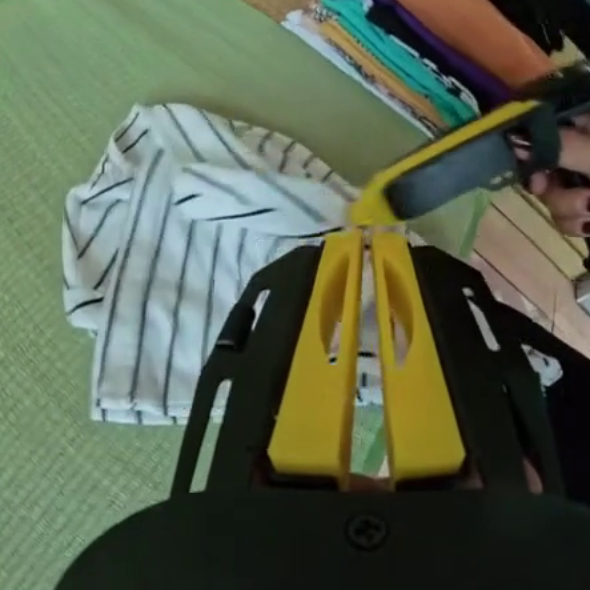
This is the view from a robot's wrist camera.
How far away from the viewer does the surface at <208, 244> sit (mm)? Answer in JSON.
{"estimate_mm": 256}
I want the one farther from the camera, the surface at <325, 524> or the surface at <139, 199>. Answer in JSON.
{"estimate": "surface at <139, 199>"}
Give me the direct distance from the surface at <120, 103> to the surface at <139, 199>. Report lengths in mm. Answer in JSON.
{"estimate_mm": 110}
